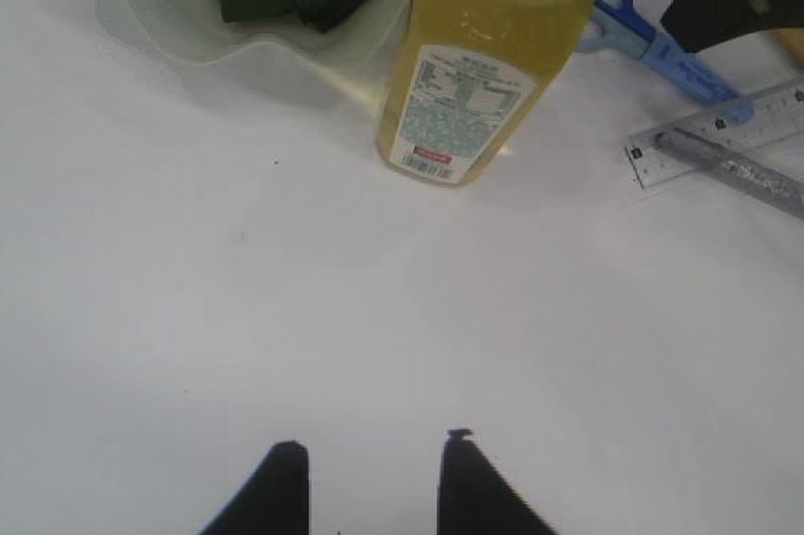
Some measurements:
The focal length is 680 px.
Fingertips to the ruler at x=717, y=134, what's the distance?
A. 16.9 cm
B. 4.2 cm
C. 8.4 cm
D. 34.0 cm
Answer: D
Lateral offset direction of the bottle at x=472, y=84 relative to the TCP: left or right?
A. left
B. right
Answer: B
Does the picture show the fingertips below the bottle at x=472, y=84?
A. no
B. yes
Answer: B
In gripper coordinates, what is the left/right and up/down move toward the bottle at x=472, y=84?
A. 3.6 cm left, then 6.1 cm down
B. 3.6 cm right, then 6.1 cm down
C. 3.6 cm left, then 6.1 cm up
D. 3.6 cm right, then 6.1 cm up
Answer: D
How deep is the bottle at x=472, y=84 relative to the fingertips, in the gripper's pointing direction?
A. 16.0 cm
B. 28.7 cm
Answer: A
